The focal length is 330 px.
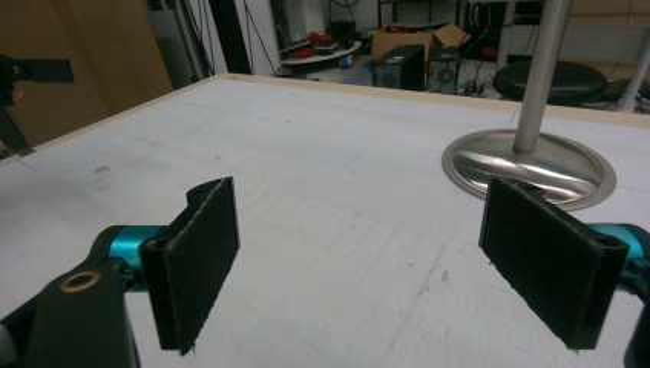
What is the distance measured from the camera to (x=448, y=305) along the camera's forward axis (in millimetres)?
213

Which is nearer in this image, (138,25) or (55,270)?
(55,270)

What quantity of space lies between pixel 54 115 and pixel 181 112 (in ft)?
4.88

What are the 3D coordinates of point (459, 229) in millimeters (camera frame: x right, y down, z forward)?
(108, 37, 267)

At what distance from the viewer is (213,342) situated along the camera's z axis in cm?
21.1

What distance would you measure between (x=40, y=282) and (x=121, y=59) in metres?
1.85

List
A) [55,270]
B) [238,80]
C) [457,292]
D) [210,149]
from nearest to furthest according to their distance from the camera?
1. [457,292]
2. [55,270]
3. [210,149]
4. [238,80]

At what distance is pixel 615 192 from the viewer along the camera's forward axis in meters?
0.28

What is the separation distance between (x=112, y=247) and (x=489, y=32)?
321.4cm

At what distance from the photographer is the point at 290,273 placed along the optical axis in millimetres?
250

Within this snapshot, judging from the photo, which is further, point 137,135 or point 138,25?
point 138,25

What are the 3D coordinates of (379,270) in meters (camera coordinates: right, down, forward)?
(0.040, 0.064, 0.243)

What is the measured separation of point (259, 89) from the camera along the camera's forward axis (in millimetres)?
639

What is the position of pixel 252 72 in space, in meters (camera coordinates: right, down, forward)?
(-0.347, -0.528, 1.589)

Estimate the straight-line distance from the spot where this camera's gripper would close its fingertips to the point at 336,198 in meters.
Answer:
0.21

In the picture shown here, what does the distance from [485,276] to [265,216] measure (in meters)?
0.19

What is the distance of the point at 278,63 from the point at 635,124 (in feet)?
8.91

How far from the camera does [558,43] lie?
0.859 feet

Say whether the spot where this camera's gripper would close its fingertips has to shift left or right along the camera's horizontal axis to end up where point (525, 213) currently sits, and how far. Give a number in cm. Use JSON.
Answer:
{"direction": "right", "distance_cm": 4.1}

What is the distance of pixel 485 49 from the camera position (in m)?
2.75

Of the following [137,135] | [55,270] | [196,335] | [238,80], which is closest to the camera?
[196,335]

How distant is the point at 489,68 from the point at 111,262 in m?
2.98

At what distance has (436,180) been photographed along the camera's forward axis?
32.6cm

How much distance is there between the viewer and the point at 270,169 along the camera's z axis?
381 millimetres

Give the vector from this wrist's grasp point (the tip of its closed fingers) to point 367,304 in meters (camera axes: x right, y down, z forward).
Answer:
(0.019, 0.074, 0.109)

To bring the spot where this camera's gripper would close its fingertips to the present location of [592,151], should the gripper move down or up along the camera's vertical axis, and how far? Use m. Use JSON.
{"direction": "up", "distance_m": 0.038}

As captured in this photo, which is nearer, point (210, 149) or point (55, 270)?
point (55, 270)
